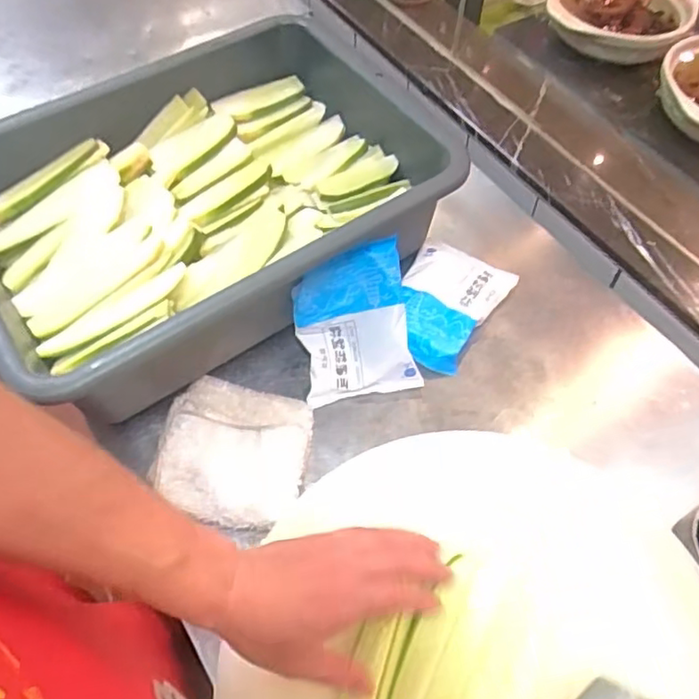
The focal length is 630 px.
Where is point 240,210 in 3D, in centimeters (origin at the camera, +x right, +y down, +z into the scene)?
(-12.5, -16.1, 73.0)

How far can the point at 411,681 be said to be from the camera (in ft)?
1.63

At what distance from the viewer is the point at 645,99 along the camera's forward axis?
102.5 cm

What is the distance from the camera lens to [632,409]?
2.290ft

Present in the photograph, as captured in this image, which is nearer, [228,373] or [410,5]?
[228,373]

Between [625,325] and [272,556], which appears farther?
[625,325]

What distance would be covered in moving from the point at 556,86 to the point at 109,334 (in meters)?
0.84

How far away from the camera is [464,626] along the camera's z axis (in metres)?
0.52

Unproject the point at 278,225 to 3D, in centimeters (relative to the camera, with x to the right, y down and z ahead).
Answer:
(-8.2, -14.3, 72.6)

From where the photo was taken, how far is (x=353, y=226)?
63.4cm

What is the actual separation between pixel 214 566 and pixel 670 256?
0.67m

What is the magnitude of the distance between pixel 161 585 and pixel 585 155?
793 mm

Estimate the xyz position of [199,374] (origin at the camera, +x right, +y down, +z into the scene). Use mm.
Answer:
(-162, 27, 691)

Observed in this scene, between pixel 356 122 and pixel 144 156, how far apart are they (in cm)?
27.5

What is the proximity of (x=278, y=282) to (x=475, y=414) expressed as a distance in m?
0.26

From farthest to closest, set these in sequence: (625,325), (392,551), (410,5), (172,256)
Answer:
(410,5), (625,325), (172,256), (392,551)

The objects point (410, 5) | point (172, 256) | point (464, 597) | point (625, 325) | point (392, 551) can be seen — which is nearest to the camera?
point (392, 551)

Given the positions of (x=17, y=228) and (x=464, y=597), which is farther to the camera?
(x=17, y=228)

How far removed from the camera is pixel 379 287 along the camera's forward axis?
669 mm

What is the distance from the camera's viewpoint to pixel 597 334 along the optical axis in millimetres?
759

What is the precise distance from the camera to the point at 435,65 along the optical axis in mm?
1009

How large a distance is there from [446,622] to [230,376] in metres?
0.34

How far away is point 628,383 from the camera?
71.9cm
